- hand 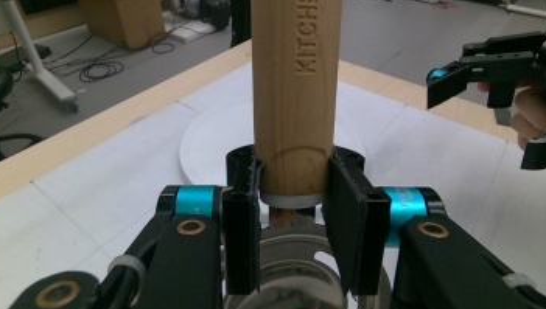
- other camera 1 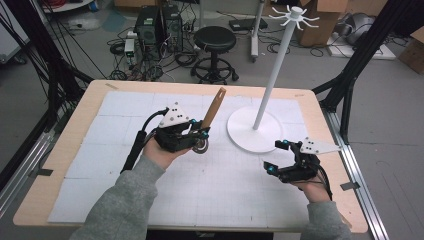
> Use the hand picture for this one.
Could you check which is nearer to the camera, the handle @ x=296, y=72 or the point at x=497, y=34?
the handle @ x=296, y=72
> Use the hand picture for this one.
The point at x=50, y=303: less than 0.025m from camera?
no
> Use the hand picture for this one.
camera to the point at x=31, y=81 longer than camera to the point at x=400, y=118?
yes
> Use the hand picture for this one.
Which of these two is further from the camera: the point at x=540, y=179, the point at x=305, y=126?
the point at x=540, y=179
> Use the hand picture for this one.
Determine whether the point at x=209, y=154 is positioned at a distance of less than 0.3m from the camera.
no
